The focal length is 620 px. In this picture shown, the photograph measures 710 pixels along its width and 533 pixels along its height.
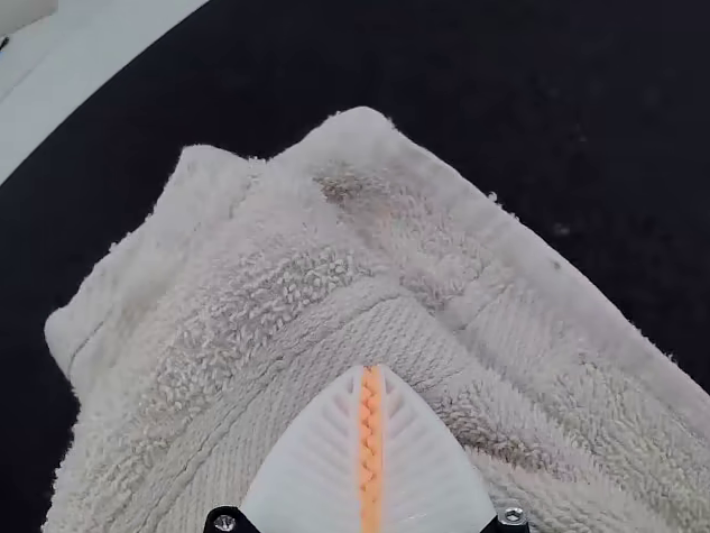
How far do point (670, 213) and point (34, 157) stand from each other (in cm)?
32.5

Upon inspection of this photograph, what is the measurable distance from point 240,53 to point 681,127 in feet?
0.662

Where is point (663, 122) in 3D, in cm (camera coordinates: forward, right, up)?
(17.5, 10.2, 4.8)

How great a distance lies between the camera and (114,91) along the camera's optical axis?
0.311 metres

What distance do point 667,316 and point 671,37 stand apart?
12.4 centimetres

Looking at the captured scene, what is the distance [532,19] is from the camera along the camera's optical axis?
0.224m

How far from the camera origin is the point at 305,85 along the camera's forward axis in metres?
0.242

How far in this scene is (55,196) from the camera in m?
0.277

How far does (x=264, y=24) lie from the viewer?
0.937 ft

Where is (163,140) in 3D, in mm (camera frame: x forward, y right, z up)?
(260, -86, 57)

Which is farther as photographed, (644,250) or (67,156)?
(67,156)

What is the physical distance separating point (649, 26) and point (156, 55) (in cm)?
25.8

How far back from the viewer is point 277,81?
25.1 centimetres

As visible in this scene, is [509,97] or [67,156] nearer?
[509,97]

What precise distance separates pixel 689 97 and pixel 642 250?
0.070 metres

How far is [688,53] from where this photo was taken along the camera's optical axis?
0.188m

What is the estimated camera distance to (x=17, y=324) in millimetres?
240

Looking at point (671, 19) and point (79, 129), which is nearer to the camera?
point (671, 19)

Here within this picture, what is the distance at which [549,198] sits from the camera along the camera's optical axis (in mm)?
176

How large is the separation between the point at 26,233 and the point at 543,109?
0.810 ft

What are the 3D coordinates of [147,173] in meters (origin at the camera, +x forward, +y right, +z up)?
(0.252, -0.090, 0.041)
